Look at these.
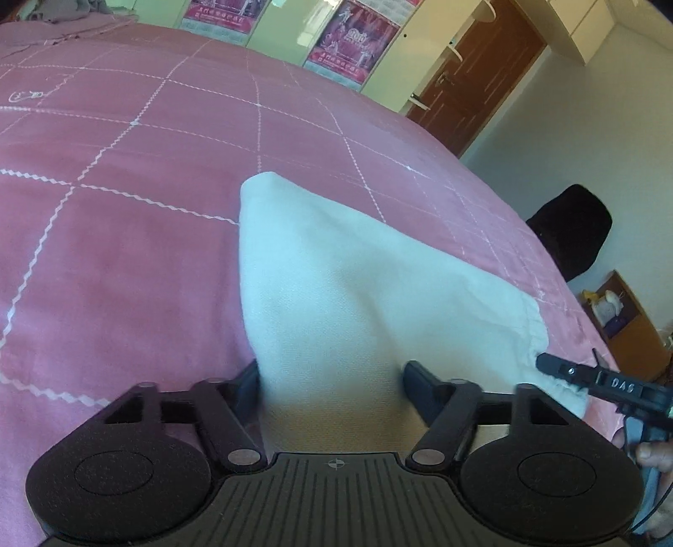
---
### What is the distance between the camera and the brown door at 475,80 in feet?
approx. 7.1 ft

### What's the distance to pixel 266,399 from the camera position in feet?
approx. 0.4 ft

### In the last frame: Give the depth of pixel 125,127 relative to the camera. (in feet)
approx. 0.8 ft

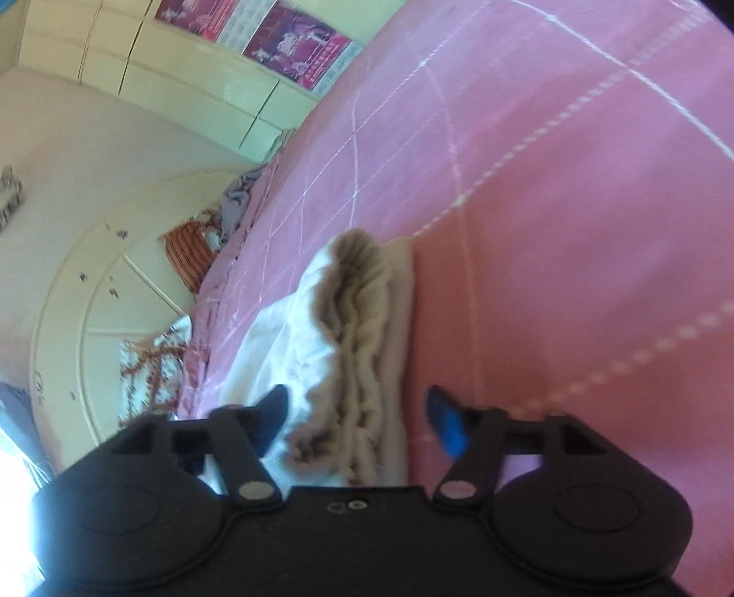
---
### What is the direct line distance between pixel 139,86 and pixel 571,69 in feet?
approx. 7.5 ft

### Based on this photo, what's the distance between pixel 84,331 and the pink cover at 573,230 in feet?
approx. 4.7 ft

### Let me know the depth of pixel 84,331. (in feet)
approx. 3.2 ft

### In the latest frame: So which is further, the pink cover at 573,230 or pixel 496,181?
pixel 496,181

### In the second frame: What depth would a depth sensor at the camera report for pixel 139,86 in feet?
approx. 4.6 ft

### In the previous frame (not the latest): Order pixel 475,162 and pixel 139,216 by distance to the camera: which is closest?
pixel 139,216

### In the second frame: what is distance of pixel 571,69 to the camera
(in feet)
approx. 0.5 ft

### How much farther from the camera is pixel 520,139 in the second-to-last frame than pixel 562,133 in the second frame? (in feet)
7.1 ft

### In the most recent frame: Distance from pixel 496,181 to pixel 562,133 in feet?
approx. 0.2 ft

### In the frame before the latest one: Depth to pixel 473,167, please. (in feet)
approx. 9.1 ft

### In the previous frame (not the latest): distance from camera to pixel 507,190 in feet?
approx. 8.1 ft

